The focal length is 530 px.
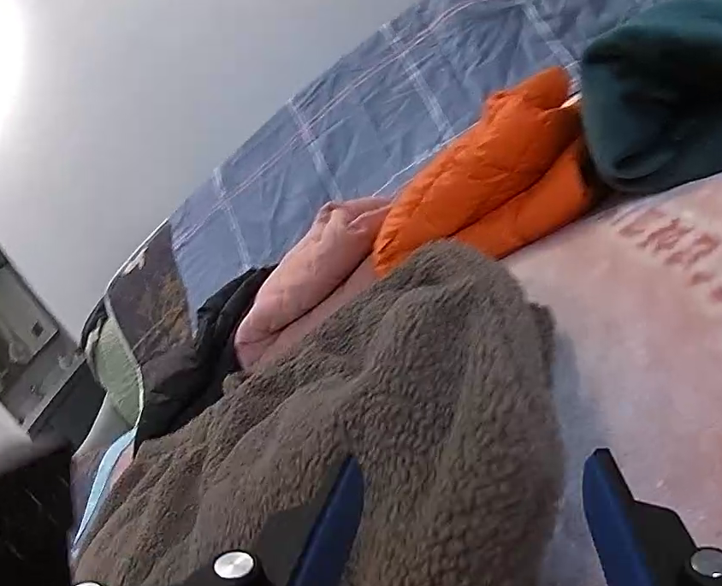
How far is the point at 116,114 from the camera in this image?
1624 millimetres

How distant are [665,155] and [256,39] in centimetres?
137.5

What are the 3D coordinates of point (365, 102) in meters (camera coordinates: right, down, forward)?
(-0.003, -0.479, 1.278)

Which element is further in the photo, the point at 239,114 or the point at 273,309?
the point at 239,114

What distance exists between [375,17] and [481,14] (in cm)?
31.6

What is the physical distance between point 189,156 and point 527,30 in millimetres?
1079

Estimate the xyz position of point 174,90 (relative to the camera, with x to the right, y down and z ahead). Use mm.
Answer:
(-620, -642, 1538)

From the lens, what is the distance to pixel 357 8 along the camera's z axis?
1310 millimetres

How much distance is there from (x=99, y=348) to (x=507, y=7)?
5.811 feet

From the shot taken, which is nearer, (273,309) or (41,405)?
(273,309)

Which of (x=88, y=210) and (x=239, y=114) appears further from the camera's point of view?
(x=88, y=210)

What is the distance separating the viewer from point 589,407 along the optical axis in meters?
0.236

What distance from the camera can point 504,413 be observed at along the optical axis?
0.177 meters

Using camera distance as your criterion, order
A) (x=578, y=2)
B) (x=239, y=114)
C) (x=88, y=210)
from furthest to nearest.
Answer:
(x=88, y=210)
(x=239, y=114)
(x=578, y=2)

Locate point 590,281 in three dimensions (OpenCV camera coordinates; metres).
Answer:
(0.146, -0.009, 0.317)

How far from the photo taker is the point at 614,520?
0.278 ft

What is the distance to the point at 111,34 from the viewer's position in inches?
59.92

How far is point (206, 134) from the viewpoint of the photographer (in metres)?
1.569

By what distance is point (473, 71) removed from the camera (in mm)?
1145

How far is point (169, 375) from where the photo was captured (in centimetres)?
68.2

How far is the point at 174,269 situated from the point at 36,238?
34.92 inches

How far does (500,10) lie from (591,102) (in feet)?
3.095

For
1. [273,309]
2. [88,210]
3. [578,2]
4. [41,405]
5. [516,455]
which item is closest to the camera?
[516,455]
